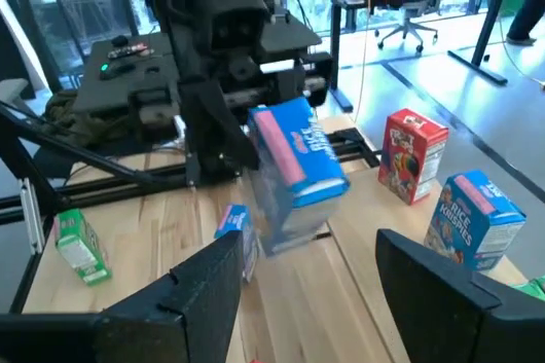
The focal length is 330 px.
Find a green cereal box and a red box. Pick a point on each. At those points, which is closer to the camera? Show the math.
Green cereal box: at (77, 242), depth ≈ 52.8 cm
Red box: at (415, 137), depth ≈ 43.9 cm
Comparison: 43.9 < 52.8
Closer to the camera: red box
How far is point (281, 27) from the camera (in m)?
1.171
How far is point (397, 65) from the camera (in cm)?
326.5
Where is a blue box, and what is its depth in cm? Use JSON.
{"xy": [477, 221], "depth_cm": 32.9}
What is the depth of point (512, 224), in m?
0.317
